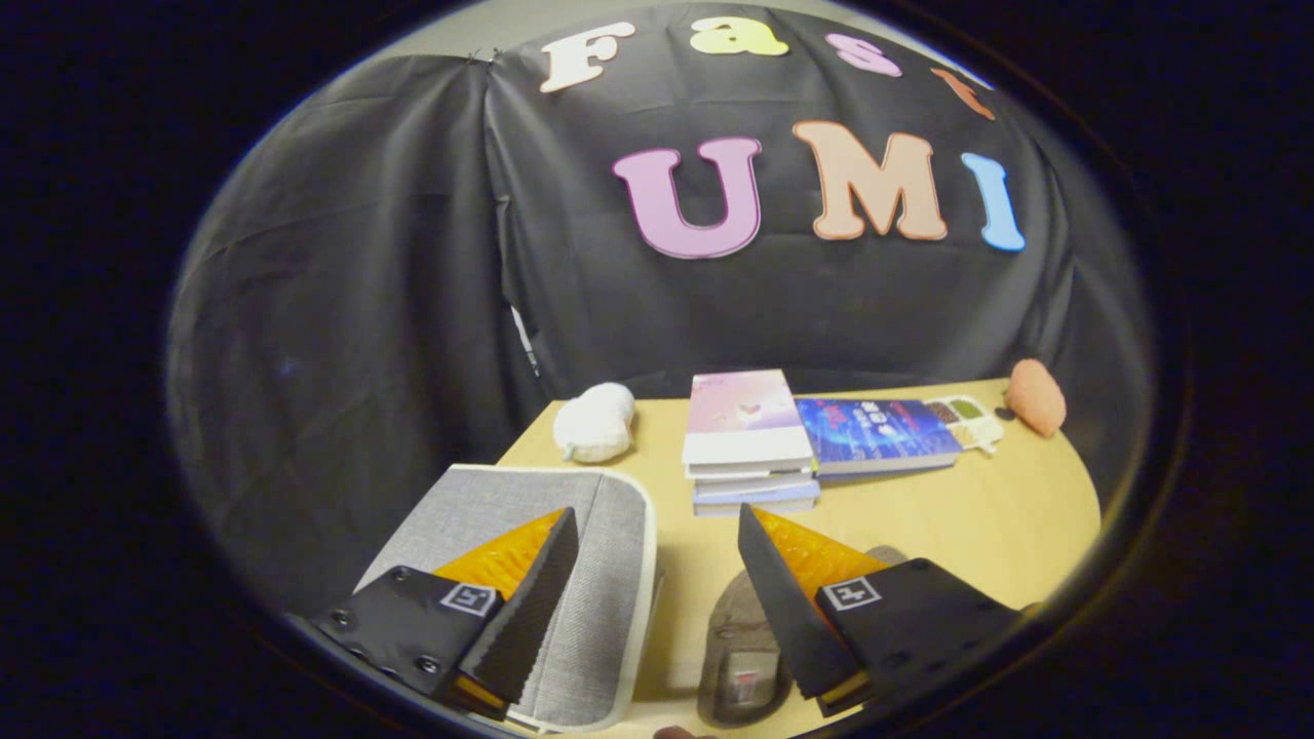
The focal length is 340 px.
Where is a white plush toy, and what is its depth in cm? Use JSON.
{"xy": [590, 429], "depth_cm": 52.0}
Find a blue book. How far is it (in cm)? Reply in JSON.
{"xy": [874, 437], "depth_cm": 43.4}
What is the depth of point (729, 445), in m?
0.422
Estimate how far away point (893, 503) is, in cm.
37.4
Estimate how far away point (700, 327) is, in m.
0.806
